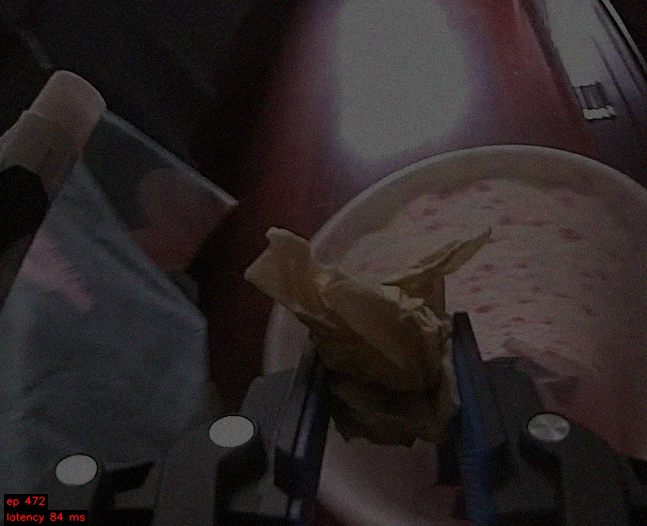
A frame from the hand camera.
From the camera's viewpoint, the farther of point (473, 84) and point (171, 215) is point (473, 84).
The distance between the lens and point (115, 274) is 370 millimetres.
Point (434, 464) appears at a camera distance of 412 millimetres.
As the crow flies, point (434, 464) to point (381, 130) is 727 millimetres.
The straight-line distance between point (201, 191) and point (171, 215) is 40 millimetres.
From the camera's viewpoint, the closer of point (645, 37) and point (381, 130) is point (645, 37).
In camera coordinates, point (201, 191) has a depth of 524 millimetres.
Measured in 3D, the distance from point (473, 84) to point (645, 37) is 622 millimetres.
